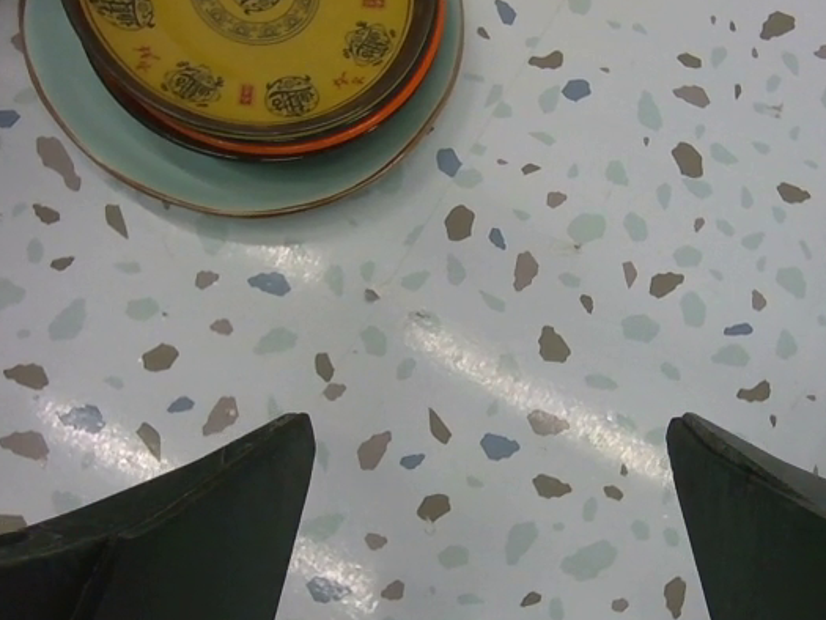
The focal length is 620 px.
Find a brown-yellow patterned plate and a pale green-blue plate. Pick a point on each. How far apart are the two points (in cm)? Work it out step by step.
Brown-yellow patterned plate: at (241, 52), depth ≈ 26.5 cm
Pale green-blue plate: at (186, 178), depth ≈ 27.5 cm
Offset in the image plane ≈ 5.9 cm
Depth offset = 27.5 - 26.5 = 1.0 cm
Straight-line distance = sqrt(offset in the image plane^2 + depth offset^2) = sqrt(5.9^2 + 1.0^2) = 6.0 cm
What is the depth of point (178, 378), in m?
0.285
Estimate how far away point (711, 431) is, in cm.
12.7
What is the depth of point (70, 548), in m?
0.069
